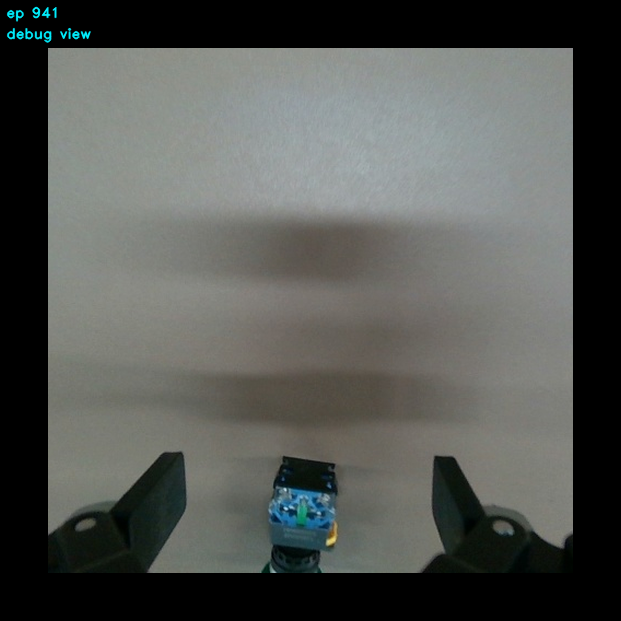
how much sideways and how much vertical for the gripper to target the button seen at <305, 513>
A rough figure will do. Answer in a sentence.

Go 1 centimetre to the left and 6 centimetres down.

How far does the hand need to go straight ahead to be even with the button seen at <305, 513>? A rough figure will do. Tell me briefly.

6 centimetres forward.

